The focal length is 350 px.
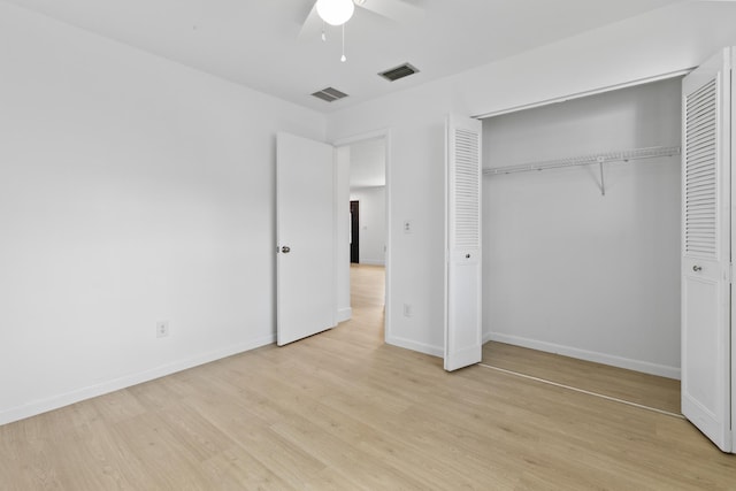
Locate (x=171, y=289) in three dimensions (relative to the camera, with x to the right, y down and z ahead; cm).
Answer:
(-161, 36, 288)

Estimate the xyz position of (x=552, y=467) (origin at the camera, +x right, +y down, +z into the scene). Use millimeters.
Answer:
(909, 1093, 1735)

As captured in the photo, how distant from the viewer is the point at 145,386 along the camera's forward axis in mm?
2621

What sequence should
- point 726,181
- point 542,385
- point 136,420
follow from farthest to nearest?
point 542,385 > point 136,420 > point 726,181

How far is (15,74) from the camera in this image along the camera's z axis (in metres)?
2.14

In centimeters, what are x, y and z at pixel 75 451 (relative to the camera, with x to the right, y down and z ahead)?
(-156, 110, 188)

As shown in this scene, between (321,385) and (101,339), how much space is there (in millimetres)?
1594

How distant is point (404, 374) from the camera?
2867mm

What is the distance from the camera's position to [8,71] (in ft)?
6.96

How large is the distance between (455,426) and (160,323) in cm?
234

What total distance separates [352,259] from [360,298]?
599 centimetres

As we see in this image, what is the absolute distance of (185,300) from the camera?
2973 millimetres

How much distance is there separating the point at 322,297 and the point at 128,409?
2.03m

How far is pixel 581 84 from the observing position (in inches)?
100

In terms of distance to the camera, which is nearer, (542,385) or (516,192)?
(542,385)

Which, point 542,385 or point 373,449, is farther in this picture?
point 542,385

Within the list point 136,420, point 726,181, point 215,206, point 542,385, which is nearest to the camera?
point 726,181

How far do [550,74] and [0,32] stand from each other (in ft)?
11.8

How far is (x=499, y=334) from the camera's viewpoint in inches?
144

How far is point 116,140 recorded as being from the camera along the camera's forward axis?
2555 millimetres

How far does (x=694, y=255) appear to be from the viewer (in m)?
2.05

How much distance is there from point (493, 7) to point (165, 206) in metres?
2.75
